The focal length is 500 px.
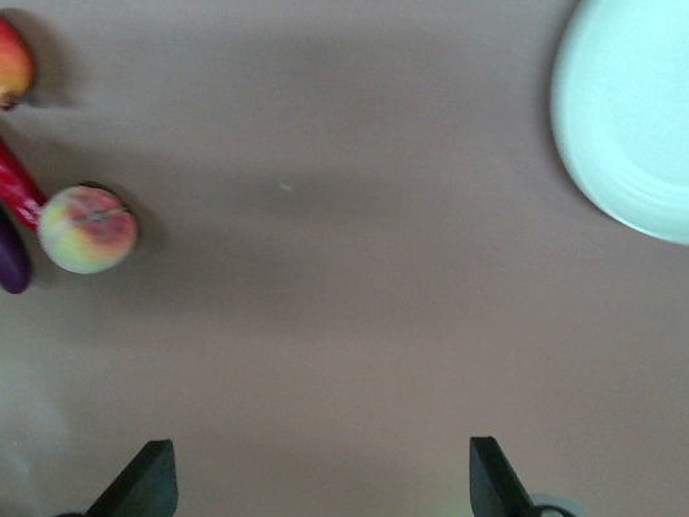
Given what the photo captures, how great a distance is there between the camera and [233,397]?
0.566 metres

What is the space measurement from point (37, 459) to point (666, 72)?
862 mm

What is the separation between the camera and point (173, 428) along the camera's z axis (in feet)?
2.012

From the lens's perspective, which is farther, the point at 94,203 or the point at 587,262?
the point at 94,203

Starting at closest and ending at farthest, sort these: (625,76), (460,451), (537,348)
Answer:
(625,76) < (537,348) < (460,451)

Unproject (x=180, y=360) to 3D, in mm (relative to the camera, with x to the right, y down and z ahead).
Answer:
(-183, 114, 560)

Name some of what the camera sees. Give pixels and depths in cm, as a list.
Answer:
- green plate [675, 97]: 33.5 cm

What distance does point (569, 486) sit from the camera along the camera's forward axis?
51.0cm

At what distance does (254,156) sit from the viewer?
0.434 meters

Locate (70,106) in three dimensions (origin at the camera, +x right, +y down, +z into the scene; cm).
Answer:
(-24.8, -13.7, 45.4)

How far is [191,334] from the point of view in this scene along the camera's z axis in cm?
54.0

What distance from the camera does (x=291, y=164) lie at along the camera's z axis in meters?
0.428

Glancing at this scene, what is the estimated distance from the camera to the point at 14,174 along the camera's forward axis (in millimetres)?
472

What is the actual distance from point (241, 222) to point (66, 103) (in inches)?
7.44

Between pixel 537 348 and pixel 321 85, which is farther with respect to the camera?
pixel 537 348

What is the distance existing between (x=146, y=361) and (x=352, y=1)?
437mm

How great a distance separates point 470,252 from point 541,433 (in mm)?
212

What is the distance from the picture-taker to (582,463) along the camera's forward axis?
49.3 cm
